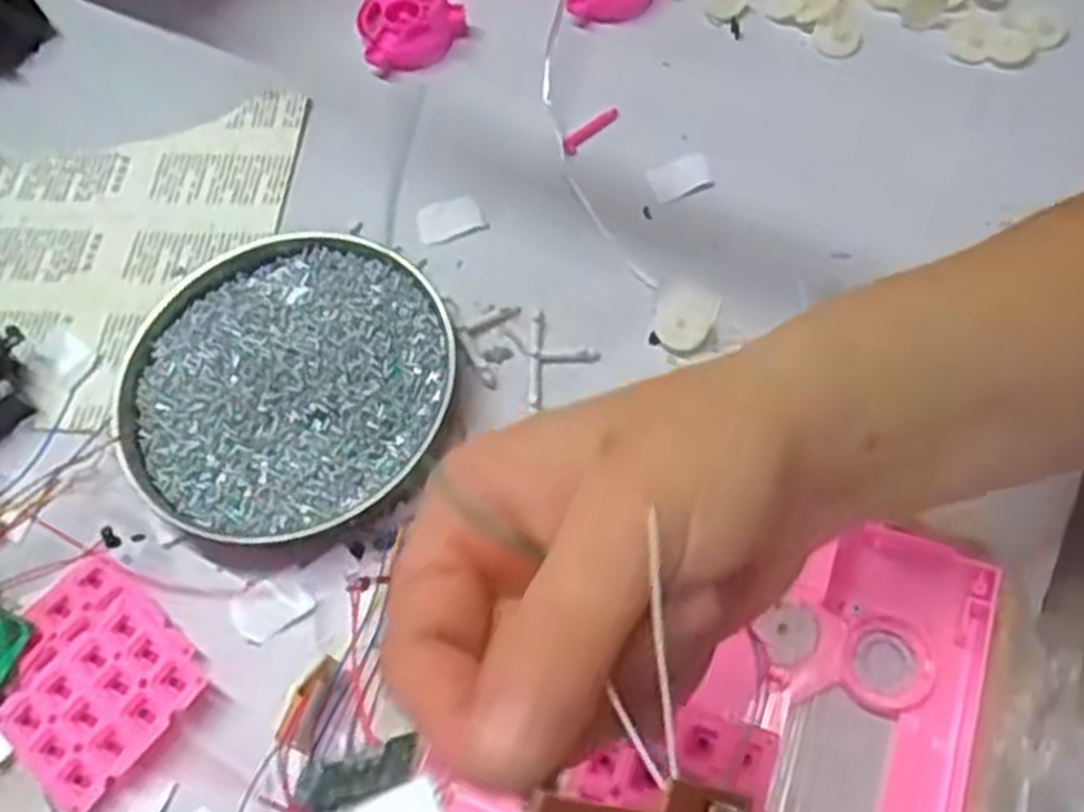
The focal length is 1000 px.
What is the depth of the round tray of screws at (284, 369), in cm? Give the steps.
Endpoints: (117, 384), (456, 384)
Actual span ≈ 14.1 cm
Span in the image = 456 − 117 = 339 px
Distance from the camera = focal length × actual span / span in the image = 1000 × 14.1 / 339 = 41.6 cm
